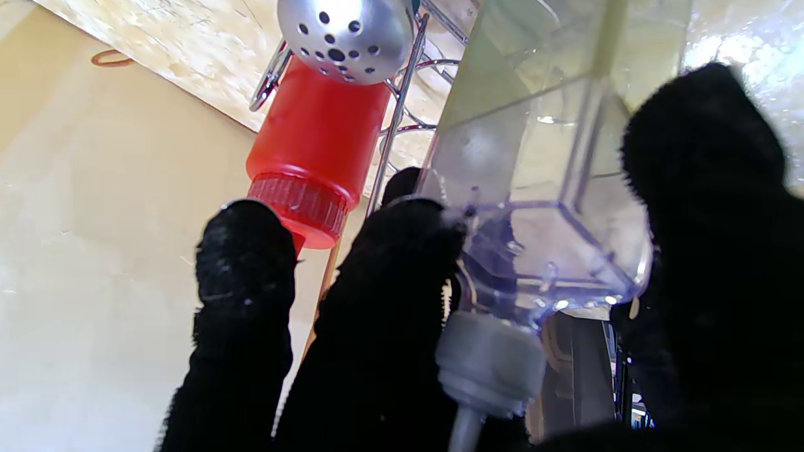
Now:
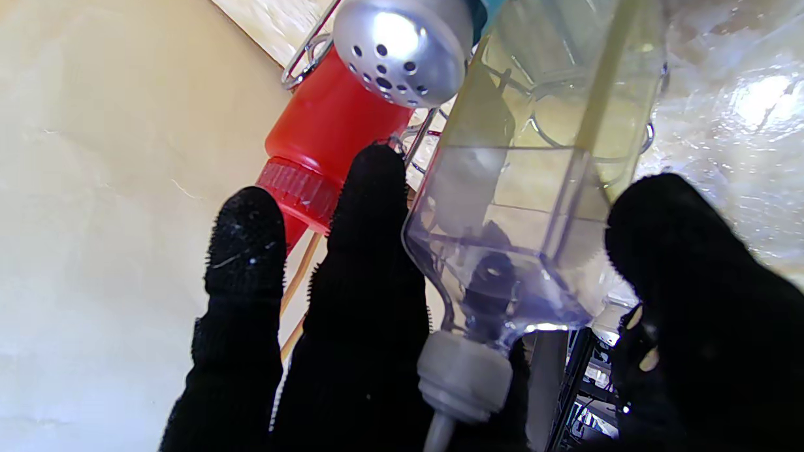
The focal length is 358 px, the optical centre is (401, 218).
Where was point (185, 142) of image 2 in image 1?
[186, 219]
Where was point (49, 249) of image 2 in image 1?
[75, 341]
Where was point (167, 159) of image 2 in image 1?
[173, 238]
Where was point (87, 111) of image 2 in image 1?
[96, 208]
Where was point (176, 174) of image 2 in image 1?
[183, 250]
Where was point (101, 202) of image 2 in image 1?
[118, 289]
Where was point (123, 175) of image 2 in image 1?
[135, 260]
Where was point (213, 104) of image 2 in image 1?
[207, 181]
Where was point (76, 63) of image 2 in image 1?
[81, 168]
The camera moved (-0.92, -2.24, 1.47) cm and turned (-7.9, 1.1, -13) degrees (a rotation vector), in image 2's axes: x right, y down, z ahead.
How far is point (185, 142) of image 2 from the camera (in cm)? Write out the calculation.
Same point in image 1: (186, 219)
Lens distortion: small
Corrected for the turn = (186, 219) rotated by (7.9, -1.1, 13) degrees = (184, 119)
Shift in y = 119 - 142 = -23 px
Pixels from centre = 119 - 218 = -99 px
Depth = (focal length · move down - pixels from centre · move ahead) / shift = (358 · (-2.24) - (-99) · 1.47) / (-23) = (-801.92 - (-145.53)) / (-23) = -656.39 / (-23) = 28.5 cm
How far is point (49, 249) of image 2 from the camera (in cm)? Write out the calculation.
Same point in image 1: (75, 341)
Lens distortion: small
Corrected for the turn = (75, 341) rotated by (7.9, -1.1, 13) degrees = (56, 214)
Shift in y = 214 - 249 = -35 px
Pixels from centre = 214 - 218 = -4 px
Depth = (focal length · move down - pixels from centre · move ahead) / shift = (358 · (-2.24) - (-4) · 1.47) / (-35) = (-801.92 - (-5.88)) / (-35) = -796.04 / (-35) = 22.7 cm
